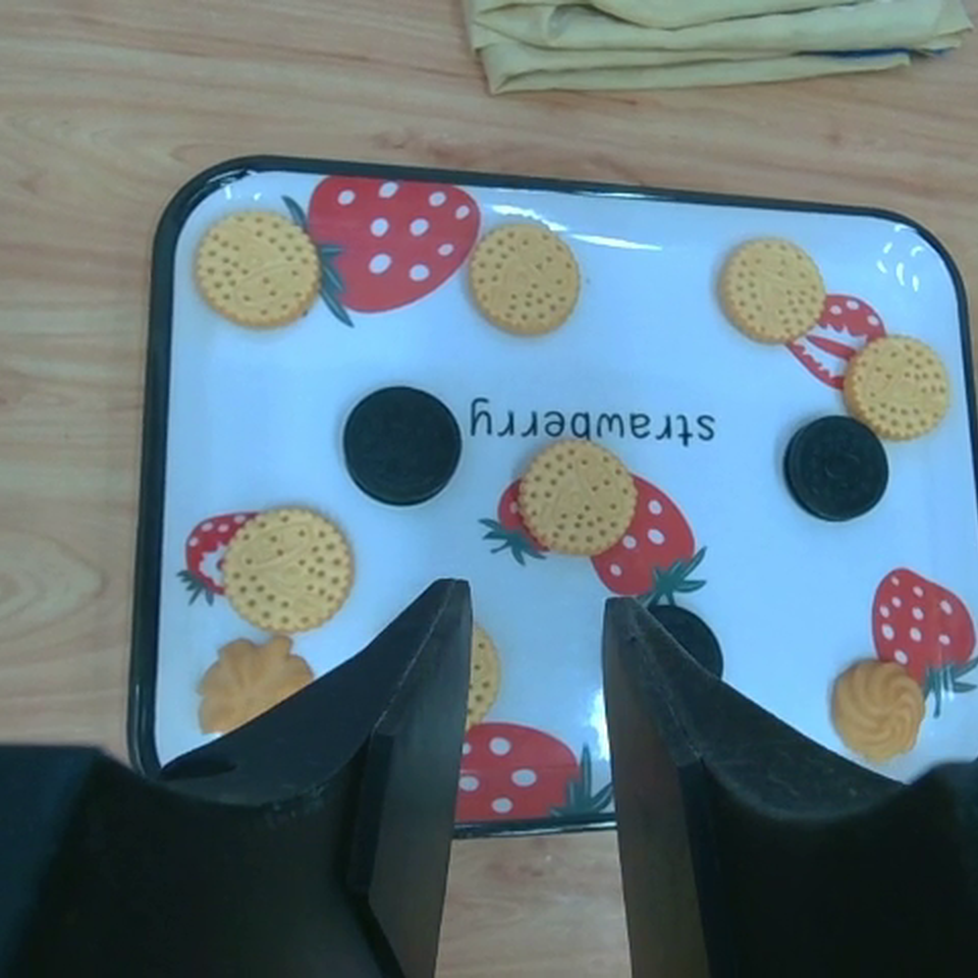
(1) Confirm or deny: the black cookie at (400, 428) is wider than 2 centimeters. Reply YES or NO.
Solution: YES
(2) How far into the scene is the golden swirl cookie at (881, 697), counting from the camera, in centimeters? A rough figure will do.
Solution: The golden swirl cookie at (881, 697) sits about 37 centimeters away.
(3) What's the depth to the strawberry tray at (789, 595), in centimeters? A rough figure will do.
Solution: The camera is 38 centimeters from the strawberry tray at (789, 595).
